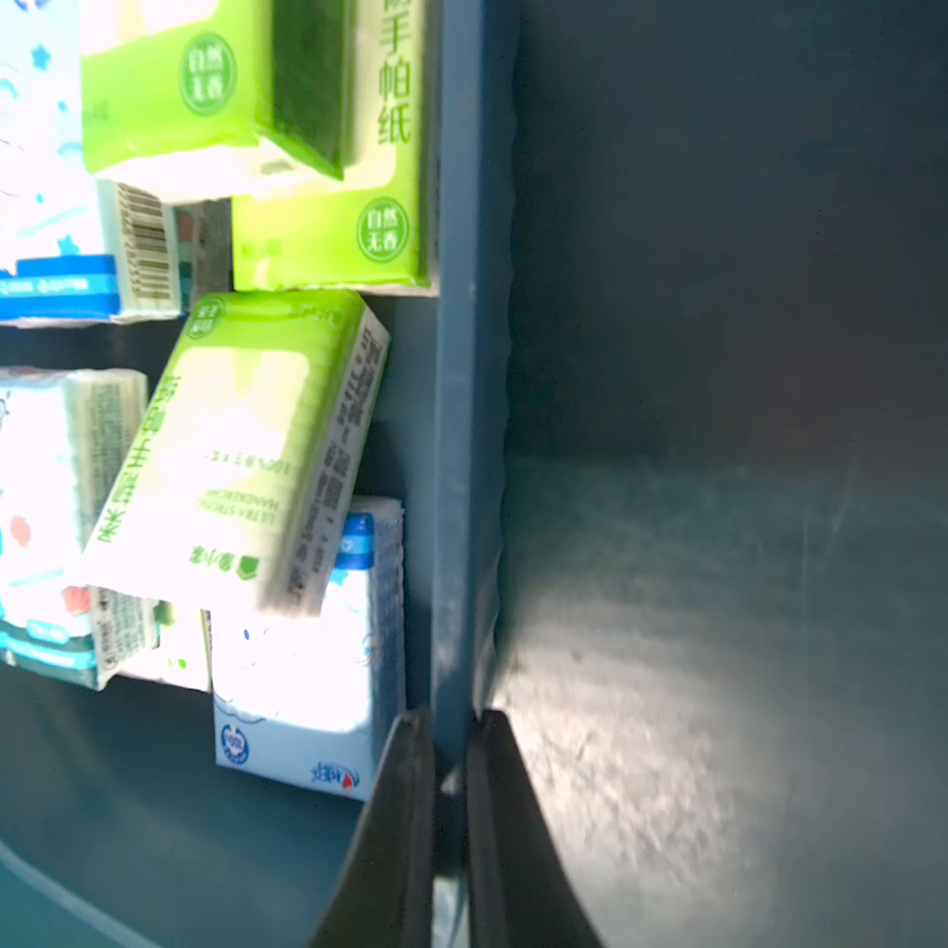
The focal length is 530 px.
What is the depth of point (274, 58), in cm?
9.0
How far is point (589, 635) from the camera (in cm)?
14.0
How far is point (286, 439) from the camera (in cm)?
10.6
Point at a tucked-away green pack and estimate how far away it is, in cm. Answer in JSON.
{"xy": [220, 528], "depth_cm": 10.4}
